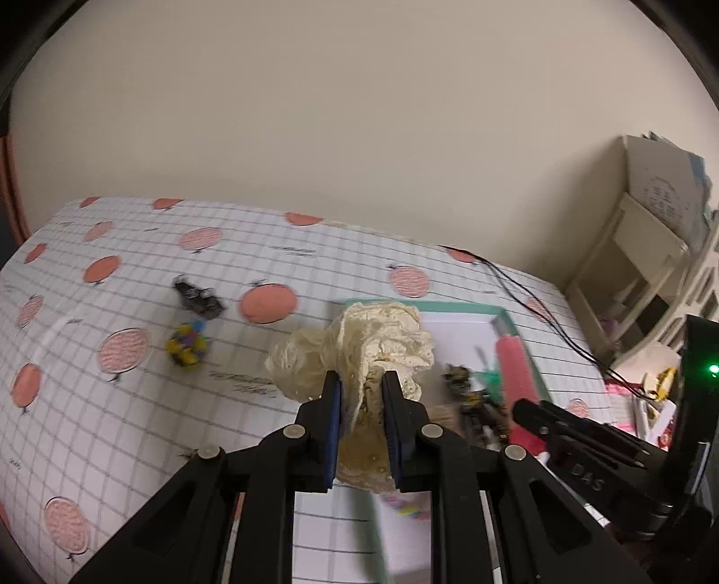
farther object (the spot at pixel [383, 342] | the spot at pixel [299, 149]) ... the spot at pixel [299, 149]
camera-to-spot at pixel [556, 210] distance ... 45 centimeters
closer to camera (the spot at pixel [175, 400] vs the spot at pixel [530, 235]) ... the spot at pixel [175, 400]
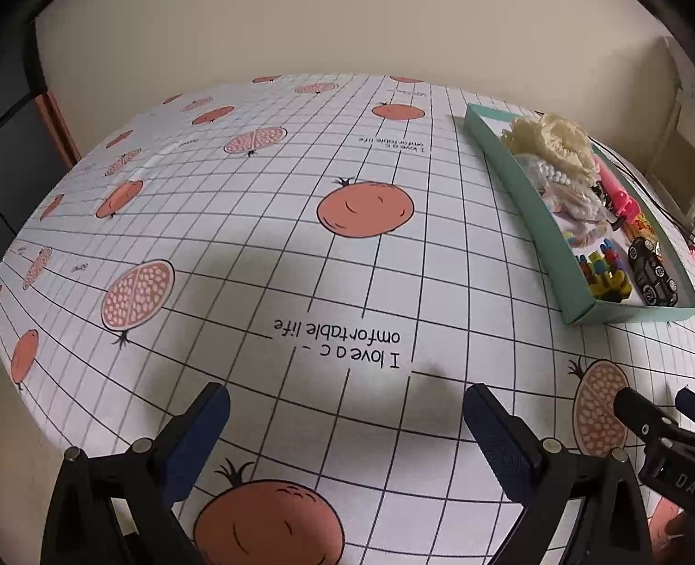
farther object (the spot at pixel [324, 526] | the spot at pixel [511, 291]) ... the spot at pixel [511, 291]
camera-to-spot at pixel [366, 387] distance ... 13 centimeters
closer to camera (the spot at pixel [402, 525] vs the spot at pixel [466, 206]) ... the spot at pixel [402, 525]
